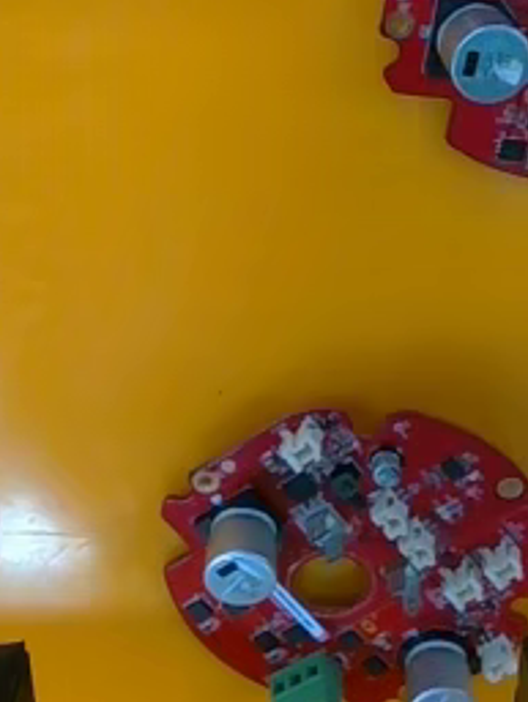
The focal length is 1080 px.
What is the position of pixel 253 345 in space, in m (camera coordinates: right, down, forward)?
(-0.002, -0.002, 0.247)

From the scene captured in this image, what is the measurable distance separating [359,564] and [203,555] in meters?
0.038

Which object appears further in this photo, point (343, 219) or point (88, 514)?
point (88, 514)

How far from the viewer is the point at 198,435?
256 mm

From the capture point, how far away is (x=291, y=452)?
0.240 m

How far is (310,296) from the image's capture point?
0.796ft

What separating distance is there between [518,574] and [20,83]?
6.17 inches

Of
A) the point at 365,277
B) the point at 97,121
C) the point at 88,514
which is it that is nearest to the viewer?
the point at 97,121

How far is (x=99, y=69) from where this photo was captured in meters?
0.215

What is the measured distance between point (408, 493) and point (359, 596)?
0.035 metres

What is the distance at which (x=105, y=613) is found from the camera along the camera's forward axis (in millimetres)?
277

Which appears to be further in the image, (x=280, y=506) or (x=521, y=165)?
(x=280, y=506)

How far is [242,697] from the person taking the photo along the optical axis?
29.3 cm

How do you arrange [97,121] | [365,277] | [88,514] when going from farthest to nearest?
1. [88,514]
2. [365,277]
3. [97,121]

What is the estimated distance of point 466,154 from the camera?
0.744 feet

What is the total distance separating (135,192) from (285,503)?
0.265ft

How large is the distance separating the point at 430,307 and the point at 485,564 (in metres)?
0.062

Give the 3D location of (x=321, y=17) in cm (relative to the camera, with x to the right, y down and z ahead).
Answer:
(1.2, -6.8, 21.4)

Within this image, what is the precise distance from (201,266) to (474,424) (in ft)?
0.255

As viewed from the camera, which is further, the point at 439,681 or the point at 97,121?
the point at 439,681

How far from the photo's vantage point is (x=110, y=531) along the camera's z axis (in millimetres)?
266

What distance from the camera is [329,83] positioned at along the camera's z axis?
0.723ft

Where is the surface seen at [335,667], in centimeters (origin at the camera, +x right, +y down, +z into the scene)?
(1.8, 7.7, 28.0)
